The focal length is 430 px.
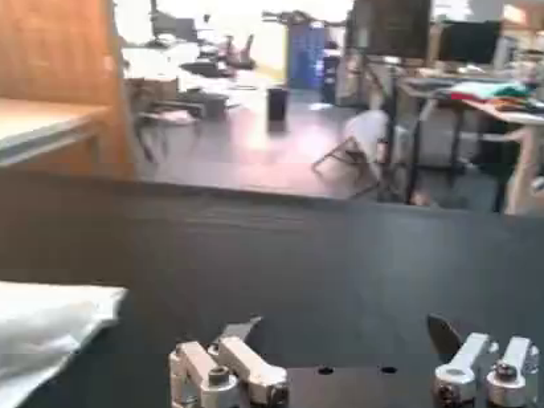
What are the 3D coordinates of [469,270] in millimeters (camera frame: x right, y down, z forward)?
(219, 74, 453)

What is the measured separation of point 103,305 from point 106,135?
107.2 cm

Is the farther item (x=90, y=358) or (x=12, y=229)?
(x=12, y=229)

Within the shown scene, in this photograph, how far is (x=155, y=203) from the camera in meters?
0.621

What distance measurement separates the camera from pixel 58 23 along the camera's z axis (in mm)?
1476

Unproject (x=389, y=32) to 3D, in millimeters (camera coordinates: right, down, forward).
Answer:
(604, -874, 2173)

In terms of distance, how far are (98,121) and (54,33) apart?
1.342ft

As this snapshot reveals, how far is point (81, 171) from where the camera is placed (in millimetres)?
1325

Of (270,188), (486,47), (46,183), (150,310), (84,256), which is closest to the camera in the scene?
(150,310)

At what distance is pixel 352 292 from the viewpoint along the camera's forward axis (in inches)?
16.39

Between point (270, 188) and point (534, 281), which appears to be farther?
point (270, 188)

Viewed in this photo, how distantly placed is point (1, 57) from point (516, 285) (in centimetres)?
165.0

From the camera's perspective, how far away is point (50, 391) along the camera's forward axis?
304 millimetres

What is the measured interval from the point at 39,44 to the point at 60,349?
144.8 cm

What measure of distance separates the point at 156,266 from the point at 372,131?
3.298 meters

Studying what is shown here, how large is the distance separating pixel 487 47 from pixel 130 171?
3.875 metres

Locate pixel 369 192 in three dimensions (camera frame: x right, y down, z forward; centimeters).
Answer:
(70.3, -7.9, 302.8)

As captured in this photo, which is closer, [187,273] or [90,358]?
[90,358]

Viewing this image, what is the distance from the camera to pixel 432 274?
0.445 metres

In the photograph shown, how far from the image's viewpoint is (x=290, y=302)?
15.74 inches

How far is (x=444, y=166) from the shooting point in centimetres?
375.9

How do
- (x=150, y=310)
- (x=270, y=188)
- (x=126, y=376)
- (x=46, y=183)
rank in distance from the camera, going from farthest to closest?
(x=270, y=188)
(x=46, y=183)
(x=150, y=310)
(x=126, y=376)

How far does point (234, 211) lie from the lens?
59.3cm
